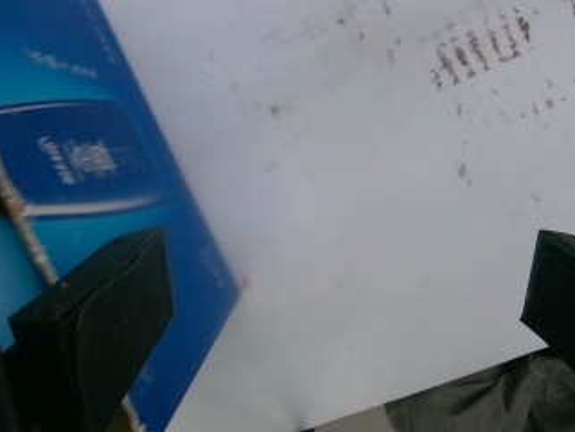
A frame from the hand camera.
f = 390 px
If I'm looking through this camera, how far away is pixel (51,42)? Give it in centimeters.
20.2 centimeters
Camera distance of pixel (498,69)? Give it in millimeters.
264 millimeters
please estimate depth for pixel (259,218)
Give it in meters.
0.304 meters
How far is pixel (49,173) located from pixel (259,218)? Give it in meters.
0.161 meters
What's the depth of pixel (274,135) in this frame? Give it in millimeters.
289 millimeters
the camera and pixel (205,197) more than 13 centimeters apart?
Yes
